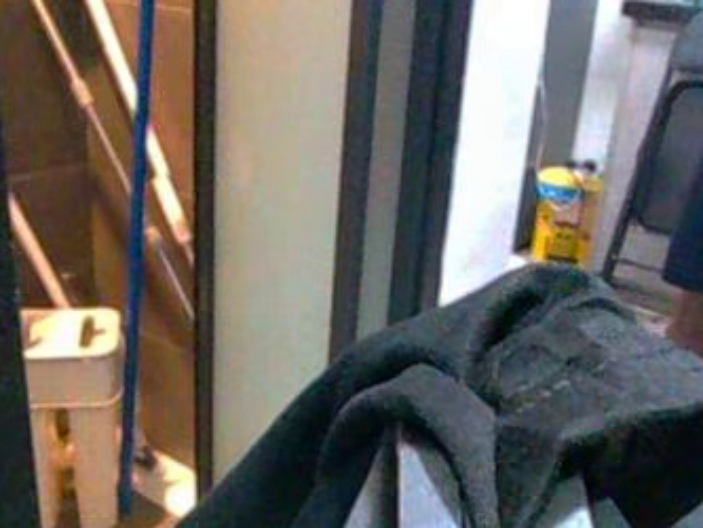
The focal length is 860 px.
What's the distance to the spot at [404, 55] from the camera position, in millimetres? 1015 mm
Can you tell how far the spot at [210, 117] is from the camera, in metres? 1.153 m
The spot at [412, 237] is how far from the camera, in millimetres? 1080 mm
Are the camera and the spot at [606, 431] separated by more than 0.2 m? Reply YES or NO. NO
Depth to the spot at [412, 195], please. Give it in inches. 41.9 in
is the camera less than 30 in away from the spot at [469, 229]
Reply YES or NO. NO
